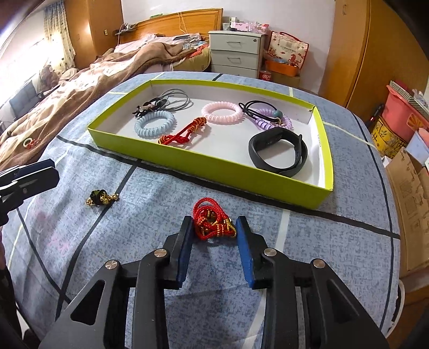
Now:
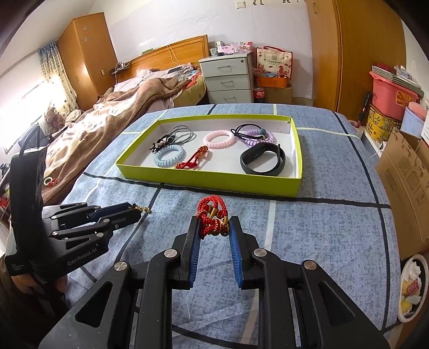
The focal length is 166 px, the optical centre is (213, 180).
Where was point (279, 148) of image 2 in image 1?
[300, 140]
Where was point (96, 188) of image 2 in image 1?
[65, 156]
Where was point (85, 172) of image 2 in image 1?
[58, 135]
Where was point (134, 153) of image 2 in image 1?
[112, 116]
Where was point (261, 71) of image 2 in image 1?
[271, 55]
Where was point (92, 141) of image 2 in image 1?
[79, 100]
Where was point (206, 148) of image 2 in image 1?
[204, 120]
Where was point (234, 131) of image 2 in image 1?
[242, 105]
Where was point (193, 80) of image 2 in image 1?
[198, 50]
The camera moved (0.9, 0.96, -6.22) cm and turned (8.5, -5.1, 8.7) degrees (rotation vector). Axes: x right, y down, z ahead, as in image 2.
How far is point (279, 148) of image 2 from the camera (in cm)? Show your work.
In image 1: (300, 140)
Lens distortion: too large to triangulate
Depth by eye ~ 21.1 cm
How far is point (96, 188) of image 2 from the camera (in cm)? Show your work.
In image 1: (65, 156)
Lens distortion: too large to triangulate
Depth by eye ~ 26.1 cm
